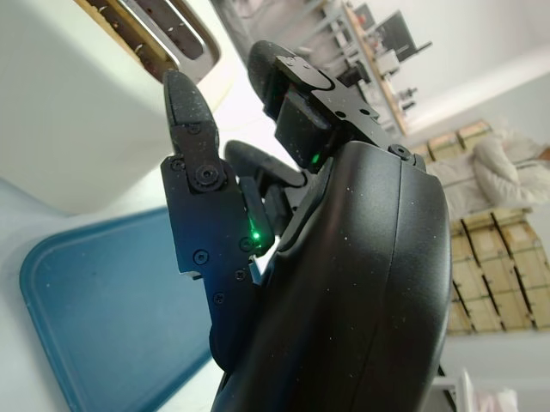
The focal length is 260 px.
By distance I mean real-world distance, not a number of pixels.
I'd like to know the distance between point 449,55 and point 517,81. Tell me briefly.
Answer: Close to 59.2 centimeters.
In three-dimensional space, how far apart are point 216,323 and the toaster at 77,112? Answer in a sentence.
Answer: It's about 13.5 centimeters.
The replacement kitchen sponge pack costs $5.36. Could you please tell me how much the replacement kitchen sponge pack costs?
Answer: $5.36
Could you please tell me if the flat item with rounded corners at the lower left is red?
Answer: No, it is blue.
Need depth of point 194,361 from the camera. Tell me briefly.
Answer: Somewhere near 24.9 centimeters.
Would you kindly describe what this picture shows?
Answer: A black robotic hand with small green lights is held above a white surface, near a white toaster and a flat blue item with rounded corners, with shelves and a cluttered room behind.
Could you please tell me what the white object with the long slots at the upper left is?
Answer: A toaster.
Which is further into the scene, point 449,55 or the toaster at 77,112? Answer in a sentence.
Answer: Point 449,55 is farther.
